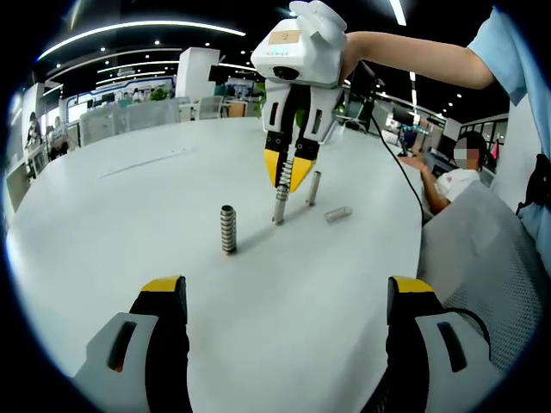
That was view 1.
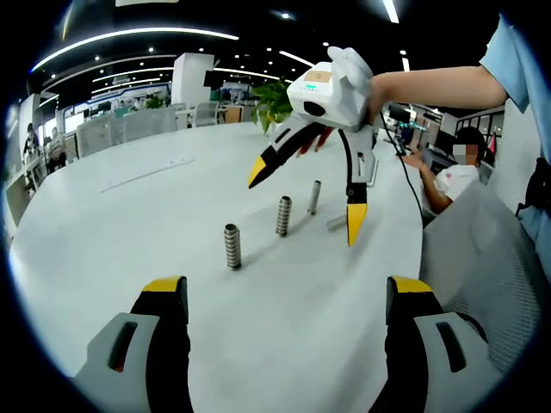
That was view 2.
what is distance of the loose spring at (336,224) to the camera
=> The depth is 269 mm.
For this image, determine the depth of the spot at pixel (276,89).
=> Approximately 636 mm.
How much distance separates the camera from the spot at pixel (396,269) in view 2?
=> Roughly 203 mm from the viewpoint.
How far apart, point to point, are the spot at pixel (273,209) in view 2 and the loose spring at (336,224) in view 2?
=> About 104 mm apart.
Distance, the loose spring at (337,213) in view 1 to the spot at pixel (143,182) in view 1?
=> Looks like 363 mm.
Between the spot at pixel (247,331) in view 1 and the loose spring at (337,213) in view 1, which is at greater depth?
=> My answer is the loose spring at (337,213) in view 1.
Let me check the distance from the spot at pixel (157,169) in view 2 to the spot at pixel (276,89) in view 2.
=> Around 537 mm.
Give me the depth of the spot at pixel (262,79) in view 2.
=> 5376 mm from the camera.
